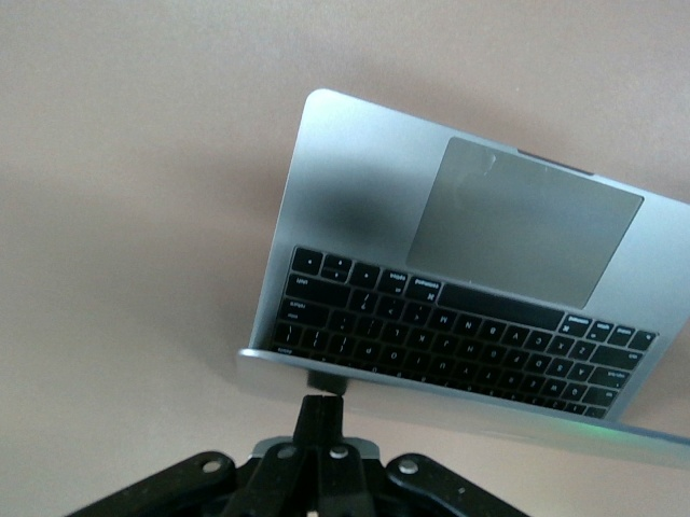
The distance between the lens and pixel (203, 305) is 277 millimeters.
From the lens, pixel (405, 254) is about 266 millimeters away.
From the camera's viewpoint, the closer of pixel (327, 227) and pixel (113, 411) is pixel (327, 227).
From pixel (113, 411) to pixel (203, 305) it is 117 millimeters.
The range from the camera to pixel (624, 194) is 263 millimeters.
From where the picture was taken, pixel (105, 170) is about 239 millimeters away.
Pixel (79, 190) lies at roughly 242 millimeters from the camera.
